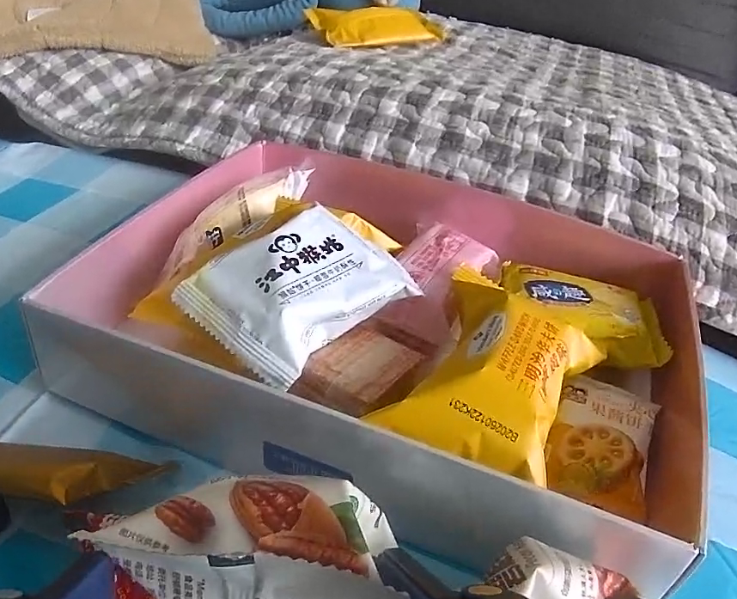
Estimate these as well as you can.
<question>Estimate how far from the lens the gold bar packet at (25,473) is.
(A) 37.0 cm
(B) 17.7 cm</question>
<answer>B</answer>
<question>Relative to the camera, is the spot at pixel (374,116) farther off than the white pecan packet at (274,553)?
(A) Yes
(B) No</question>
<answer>A</answer>
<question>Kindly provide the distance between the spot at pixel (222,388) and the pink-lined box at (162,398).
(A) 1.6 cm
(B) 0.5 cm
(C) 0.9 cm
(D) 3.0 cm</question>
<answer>D</answer>
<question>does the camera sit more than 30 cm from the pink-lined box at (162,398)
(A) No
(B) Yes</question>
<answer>A</answer>
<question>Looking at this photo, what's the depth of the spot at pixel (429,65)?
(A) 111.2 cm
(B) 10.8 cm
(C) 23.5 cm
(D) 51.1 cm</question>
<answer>D</answer>
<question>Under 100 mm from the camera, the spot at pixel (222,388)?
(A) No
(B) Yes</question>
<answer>A</answer>
